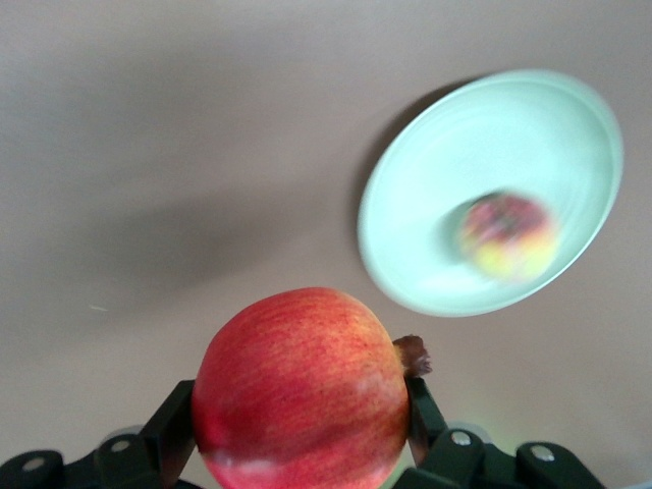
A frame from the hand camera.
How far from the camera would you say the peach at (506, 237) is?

12.1 inches

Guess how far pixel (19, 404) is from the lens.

16.9 inches

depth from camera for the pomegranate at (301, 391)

4.6 inches

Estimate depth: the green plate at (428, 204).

13.6 inches

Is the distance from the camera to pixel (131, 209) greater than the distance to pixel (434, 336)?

no

